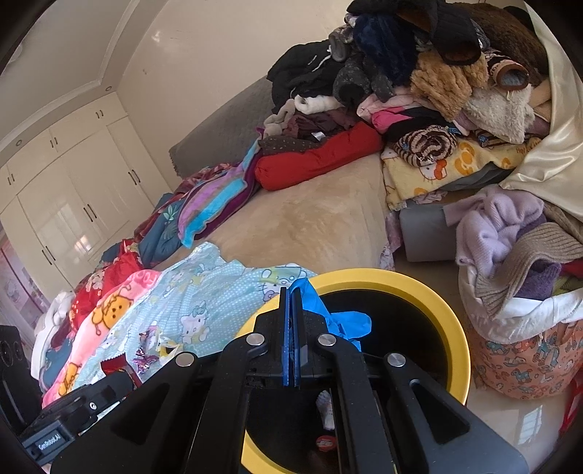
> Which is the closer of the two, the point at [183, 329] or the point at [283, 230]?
The point at [183, 329] is closer.
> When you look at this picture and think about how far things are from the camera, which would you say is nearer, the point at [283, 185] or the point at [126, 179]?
Should be the point at [283, 185].
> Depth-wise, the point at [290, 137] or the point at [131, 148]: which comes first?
The point at [290, 137] is nearer the lens.
